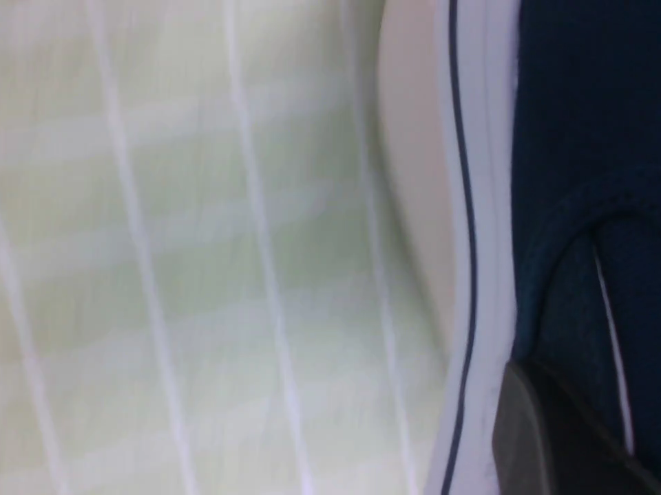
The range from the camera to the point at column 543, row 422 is 9.5cm.
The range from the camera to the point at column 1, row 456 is 23.6cm.
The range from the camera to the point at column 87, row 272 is 24.0cm.
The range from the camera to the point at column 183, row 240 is 25.0cm.
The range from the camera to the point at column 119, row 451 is 25.0cm.
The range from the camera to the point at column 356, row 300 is 27.5cm.
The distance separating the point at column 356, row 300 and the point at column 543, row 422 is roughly 18.1cm.
